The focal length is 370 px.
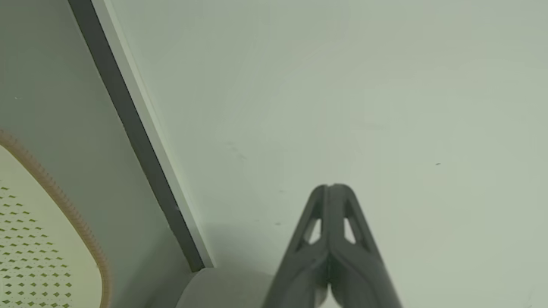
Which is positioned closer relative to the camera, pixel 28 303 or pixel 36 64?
pixel 28 303

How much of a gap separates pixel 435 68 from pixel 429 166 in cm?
16.0

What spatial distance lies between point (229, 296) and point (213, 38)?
18.96 inches

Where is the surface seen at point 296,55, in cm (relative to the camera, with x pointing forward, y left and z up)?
(60.3, -3.9, 15.8)

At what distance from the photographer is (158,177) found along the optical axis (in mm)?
765

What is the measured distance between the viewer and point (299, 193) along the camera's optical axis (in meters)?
0.725

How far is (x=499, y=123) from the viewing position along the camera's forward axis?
20.72 inches

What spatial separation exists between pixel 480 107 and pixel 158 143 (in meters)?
0.564

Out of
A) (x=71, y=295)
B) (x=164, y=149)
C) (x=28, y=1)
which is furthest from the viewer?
(x=164, y=149)

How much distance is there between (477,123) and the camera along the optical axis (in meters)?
0.539

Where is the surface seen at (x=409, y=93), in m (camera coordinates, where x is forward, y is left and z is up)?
(0.572, -0.217, 0.097)

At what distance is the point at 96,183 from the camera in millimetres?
698

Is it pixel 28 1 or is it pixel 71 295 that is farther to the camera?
pixel 28 1

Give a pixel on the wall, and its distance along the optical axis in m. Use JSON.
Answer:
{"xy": [522, 83], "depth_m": 0.494}

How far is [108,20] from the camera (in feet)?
2.064

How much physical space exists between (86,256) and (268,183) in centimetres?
35.8

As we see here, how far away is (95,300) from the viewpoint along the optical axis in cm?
47.8

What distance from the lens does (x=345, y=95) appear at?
615 millimetres
